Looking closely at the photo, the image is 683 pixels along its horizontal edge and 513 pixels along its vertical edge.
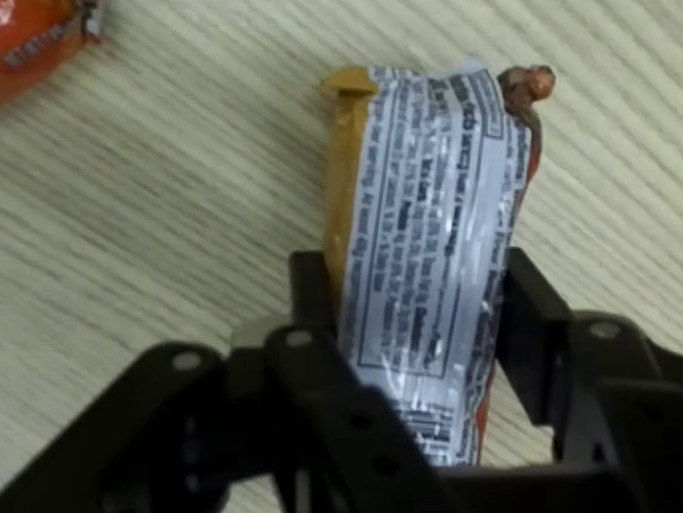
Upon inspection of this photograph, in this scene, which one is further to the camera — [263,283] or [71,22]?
[263,283]

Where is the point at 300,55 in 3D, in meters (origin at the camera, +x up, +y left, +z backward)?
(0.051, 0.010, -0.189)

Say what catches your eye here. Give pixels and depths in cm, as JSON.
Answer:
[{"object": "glossy gold-and-orange wrapper", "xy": [436, 193], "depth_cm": 15.3}]

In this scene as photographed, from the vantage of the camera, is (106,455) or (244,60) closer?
(106,455)

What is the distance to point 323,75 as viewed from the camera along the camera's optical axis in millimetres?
191

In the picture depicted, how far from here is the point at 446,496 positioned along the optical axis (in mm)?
84

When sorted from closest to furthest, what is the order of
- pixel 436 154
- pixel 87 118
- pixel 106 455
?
pixel 106 455 → pixel 436 154 → pixel 87 118

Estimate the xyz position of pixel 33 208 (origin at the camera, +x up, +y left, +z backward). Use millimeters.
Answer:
(12, 78, -186)

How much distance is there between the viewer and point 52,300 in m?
0.192

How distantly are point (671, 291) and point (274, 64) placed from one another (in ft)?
0.420

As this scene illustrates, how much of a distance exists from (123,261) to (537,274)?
0.335 ft

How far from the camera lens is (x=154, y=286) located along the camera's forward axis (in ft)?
0.644

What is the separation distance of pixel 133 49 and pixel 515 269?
10.4 cm

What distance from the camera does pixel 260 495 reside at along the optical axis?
216 mm

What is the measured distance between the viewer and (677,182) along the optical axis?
216mm

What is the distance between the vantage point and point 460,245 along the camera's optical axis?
0.155 meters

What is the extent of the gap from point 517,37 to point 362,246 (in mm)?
81

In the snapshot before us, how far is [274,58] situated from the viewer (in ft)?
0.616
